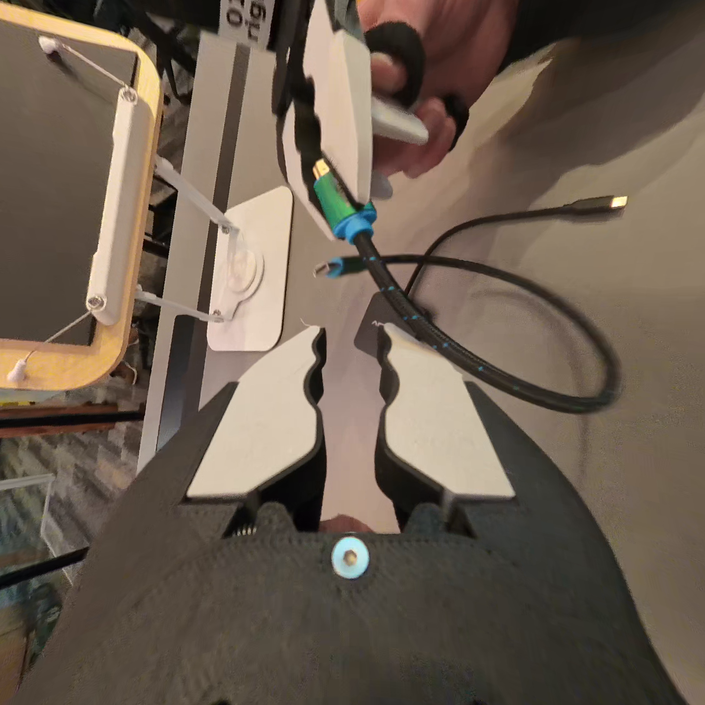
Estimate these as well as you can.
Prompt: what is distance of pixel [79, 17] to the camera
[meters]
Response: 1.934 meters.

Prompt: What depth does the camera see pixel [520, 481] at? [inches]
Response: 2.5 inches.

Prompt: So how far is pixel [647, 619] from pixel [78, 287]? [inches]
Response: 18.6 inches.

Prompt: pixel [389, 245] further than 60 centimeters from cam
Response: No.

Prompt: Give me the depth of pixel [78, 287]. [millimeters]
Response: 257 millimeters.

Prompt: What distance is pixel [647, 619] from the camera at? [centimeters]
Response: 17.5 centimeters.

